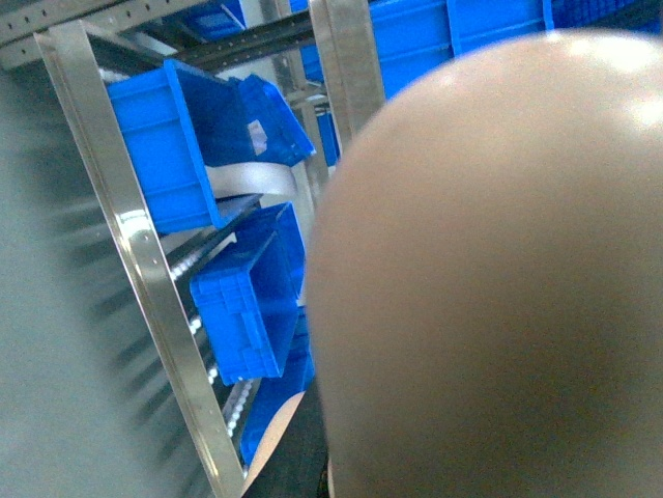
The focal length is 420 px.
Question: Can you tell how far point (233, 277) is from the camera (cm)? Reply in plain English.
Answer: The distance between the lens and point (233, 277) is 103.5 cm.

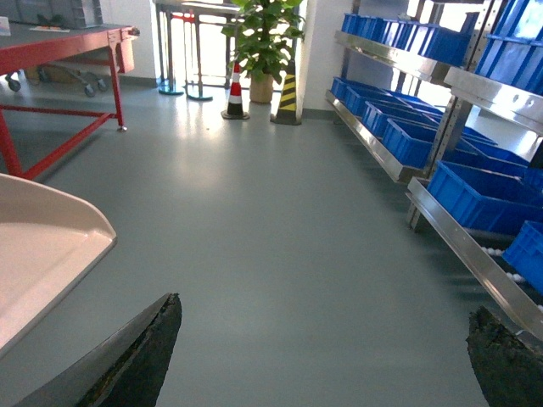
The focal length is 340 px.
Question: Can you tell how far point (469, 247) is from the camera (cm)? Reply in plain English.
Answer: The distance between the lens and point (469, 247) is 134.9 cm.

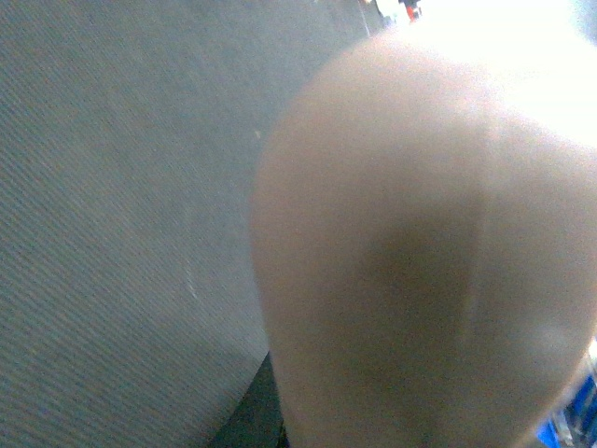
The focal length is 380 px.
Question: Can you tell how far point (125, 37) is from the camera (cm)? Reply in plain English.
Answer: The distance between the lens and point (125, 37) is 18.9 cm.

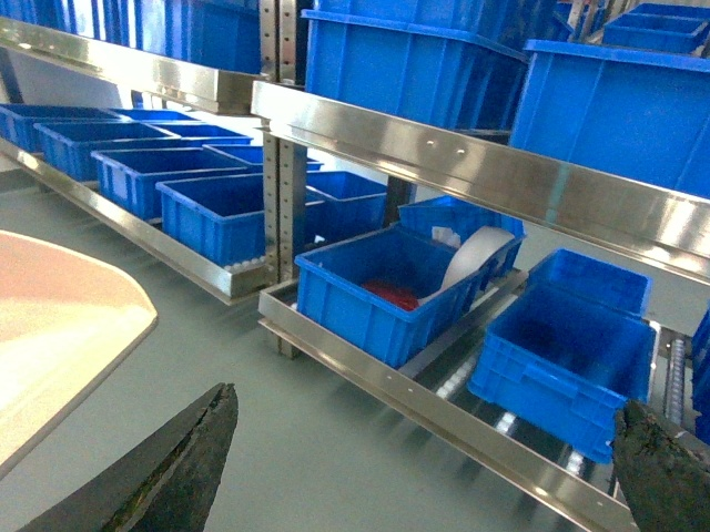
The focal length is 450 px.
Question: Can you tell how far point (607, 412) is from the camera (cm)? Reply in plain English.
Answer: The distance between the lens and point (607, 412) is 85.3 cm.

